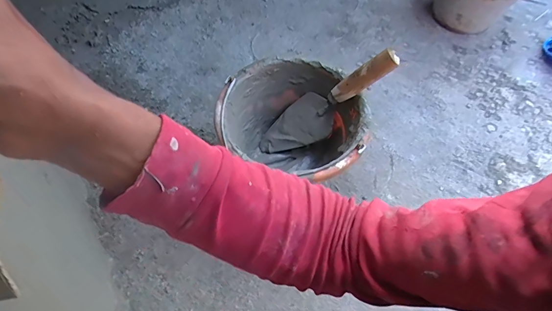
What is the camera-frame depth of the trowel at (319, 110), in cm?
65.1
